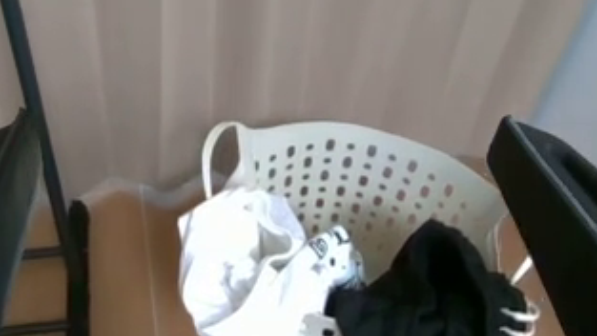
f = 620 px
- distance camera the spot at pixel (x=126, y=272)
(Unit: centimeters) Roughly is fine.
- 116 centimeters
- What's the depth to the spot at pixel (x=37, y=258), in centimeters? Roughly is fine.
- 115 centimeters
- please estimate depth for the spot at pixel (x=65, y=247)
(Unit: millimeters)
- 1008 millimeters
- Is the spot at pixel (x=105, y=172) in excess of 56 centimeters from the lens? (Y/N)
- Y
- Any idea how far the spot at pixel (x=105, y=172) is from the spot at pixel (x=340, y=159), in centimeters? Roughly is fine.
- 51 centimeters
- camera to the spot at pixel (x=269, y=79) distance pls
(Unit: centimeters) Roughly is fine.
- 114 centimeters
